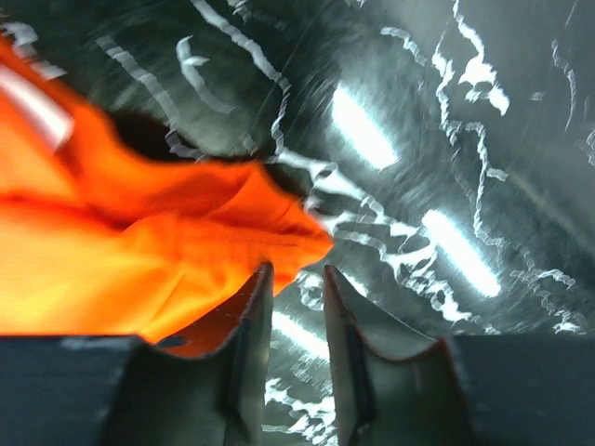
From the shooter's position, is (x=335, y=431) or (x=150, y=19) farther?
(x=335, y=431)

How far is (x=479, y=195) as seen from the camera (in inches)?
6.47

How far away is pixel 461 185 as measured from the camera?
16.0 cm

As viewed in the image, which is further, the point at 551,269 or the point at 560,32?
the point at 551,269

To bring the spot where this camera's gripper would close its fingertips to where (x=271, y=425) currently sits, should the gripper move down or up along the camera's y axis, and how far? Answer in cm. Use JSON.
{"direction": "down", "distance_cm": 14.0}

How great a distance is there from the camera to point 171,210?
0.496ft

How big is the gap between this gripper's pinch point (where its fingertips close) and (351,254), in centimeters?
4.2

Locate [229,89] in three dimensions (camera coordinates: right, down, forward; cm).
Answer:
(-2.6, -4.9, 12.9)

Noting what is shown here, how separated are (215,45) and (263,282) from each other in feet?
0.264

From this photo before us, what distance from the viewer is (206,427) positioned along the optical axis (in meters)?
0.058

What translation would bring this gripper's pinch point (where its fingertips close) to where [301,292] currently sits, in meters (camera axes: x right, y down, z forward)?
(0.002, 0.015, 0.046)

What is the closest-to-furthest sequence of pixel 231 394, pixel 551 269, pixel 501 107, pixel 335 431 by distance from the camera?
pixel 231 394
pixel 501 107
pixel 551 269
pixel 335 431

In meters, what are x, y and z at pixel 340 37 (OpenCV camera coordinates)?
(0.013, -0.063, 0.121)

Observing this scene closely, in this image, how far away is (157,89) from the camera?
0.127m

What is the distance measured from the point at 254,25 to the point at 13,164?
96 mm

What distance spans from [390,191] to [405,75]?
4.9cm

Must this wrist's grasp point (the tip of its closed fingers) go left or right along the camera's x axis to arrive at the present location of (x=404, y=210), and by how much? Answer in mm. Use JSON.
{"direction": "right", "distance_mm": 49}

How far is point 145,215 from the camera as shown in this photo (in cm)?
15.0

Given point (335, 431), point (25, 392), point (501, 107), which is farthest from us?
point (335, 431)

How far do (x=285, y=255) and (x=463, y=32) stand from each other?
0.111 m

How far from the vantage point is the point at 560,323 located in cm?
23.1

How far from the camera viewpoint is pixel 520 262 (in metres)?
0.193

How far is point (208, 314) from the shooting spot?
0.095m

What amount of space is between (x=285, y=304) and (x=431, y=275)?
0.080 metres

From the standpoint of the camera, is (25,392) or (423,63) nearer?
(25,392)

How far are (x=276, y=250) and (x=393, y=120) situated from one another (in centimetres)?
7.4

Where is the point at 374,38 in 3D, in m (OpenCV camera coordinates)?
(0.025, -0.064, 0.122)
